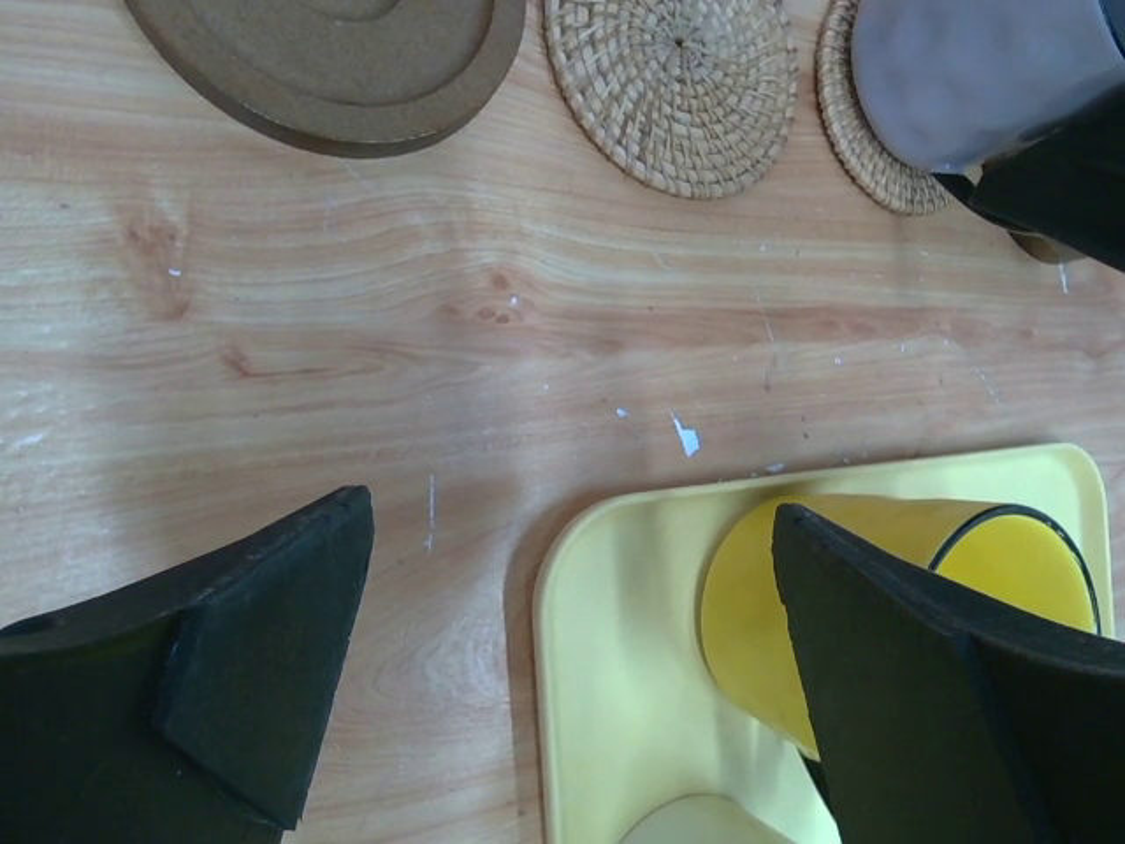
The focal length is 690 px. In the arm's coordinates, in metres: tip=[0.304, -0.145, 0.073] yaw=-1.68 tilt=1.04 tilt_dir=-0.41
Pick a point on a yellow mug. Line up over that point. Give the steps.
Yellow mug: at (742, 612)
Spot straight below the gripper: (478, 507)
Error right in the image ≈ 0.081 m
Error up in the image ≈ -0.031 m
Image right, in the arm's axes = (cos(yaw), sin(yaw)) = (cos(-1.68), sin(-1.68)) = (-0.109, -0.994)
Image up, in the arm's axes = (-sin(yaw), cos(yaw)) = (0.994, -0.109)
Move = error right × image right + error up × image up = 0.081 × (-0.109, -0.994) + (-0.031) × (0.994, -0.109) = (-0.040, -0.077) m
New position = tip + move = (0.304, -0.145) + (-0.040, -0.077) = (0.264, -0.222) m
Distance to move = √((-0.040)² + (-0.077)²) = 0.087 m
Lined up already (within 0.02 m)? 0.087 ≥ 0.02, so no
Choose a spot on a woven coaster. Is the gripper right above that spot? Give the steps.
Woven coaster: at (668, 78)
Spot straight below the gripper: (478, 507)
Error right in the image ≈ 0.059 m
Error up in the image ≈ 0.148 m
Image right, in the arm's axes = (cos(yaw), sin(yaw)) = (cos(-1.68), sin(-1.68)) = (-0.109, -0.994)
Image up, in the arm's axes = (-sin(yaw), cos(yaw)) = (0.994, -0.109)
Move = error right × image right + error up × image up = 0.059 × (-0.109, -0.994) + 0.148 × (0.994, -0.109) = (0.141, -0.075) m
New position = tip + move = (0.304, -0.145) + (0.141, -0.075) = (0.445, -0.220) m
Distance to move = √(0.141² + (-0.075)²) = 0.160 m
Lined up (within 0.02 m)? 0.160 ≥ 0.02, so no
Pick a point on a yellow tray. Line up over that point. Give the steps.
Yellow tray: at (617, 702)
Spot straight below the gripper: (478, 507)
Error right in the image ≈ 0.050 m
Error up in the image ≈ -0.062 m
Image right, in the arm's axes = (cos(yaw), sin(yaw)) = (cos(-1.68), sin(-1.68)) = (-0.109, -0.994)
Image up, in the arm's axes = (-sin(yaw), cos(yaw)) = (0.994, -0.109)
Move = error right × image right + error up × image up = 0.050 × (-0.109, -0.994) + (-0.062) × (0.994, -0.109) = (-0.067, -0.043) m
New position = tip + move = (0.304, -0.145) + (-0.067, -0.043) = (0.237, -0.188) m
Distance to move = √((-0.067)² + (-0.043)²) = 0.080 m
Lined up already (within 0.02 m)? 0.080 ≥ 0.02, so no
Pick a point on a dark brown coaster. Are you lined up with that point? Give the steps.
Dark brown coaster: at (336, 62)
Spot straight below the gripper: (478, 507)
Error right in the image ≈ -0.049 m
Error up in the image ≈ 0.118 m
Image right, in the arm's axes = (cos(yaw), sin(yaw)) = (cos(-1.68), sin(-1.68)) = (-0.109, -0.994)
Image up, in the arm's axes = (-sin(yaw), cos(yaw)) = (0.994, -0.109)
Move = error right × image right + error up × image up = -0.049 × (-0.109, -0.994) + 0.118 × (0.994, -0.109) = (0.123, 0.036) m
New position = tip + move = (0.304, -0.145) + (0.123, 0.036) = (0.427, -0.109) m
Distance to move = √(0.123² + 0.036²) = 0.128 m
Lined up (within 0.02 m)? 0.128 ≥ 0.02, so no
